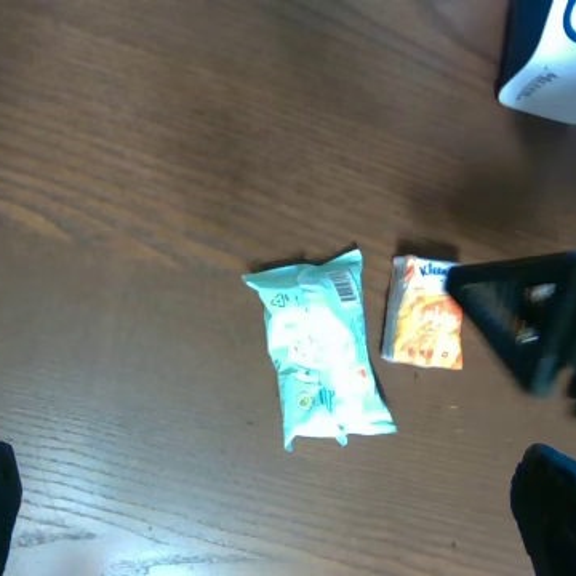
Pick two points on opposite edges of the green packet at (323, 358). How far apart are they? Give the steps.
Physical size ≈ 12.1 cm
Opposite edges: (301, 264), (343, 443)
Size in the image = sqrt((343 - 301)^2 + (443 - 264)^2) = 184 px
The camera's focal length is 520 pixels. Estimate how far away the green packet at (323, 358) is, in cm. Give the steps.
Distance = focal length * physical size / size in the image = 520 * 12.1 / 184 = 34.2 cm
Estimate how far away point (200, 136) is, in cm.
36.1
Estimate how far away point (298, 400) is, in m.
0.332
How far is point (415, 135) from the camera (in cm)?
38.9
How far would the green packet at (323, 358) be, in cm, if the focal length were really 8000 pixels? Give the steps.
Distance = focal length * physical size / size in the image = 8000 * 12.1 / 184 = 526.1 cm
